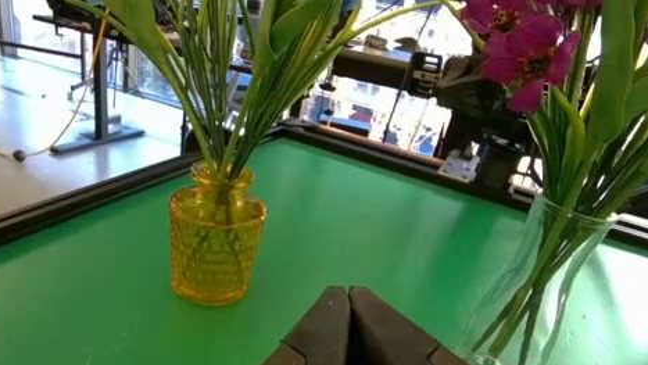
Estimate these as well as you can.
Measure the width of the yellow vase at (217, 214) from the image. 0.064 metres
